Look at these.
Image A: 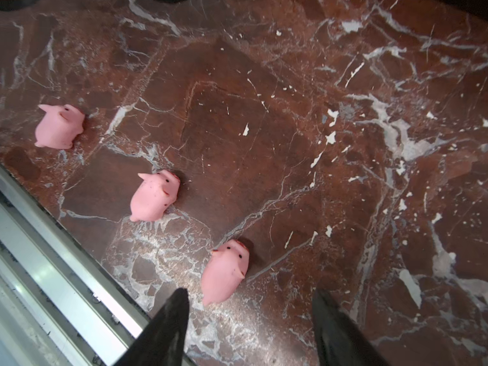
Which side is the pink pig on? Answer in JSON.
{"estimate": "left"}
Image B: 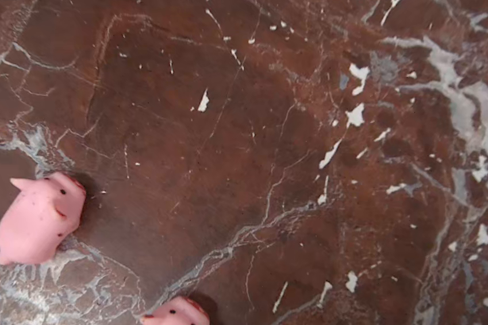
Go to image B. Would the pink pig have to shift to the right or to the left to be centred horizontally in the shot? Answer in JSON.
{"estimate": "right"}
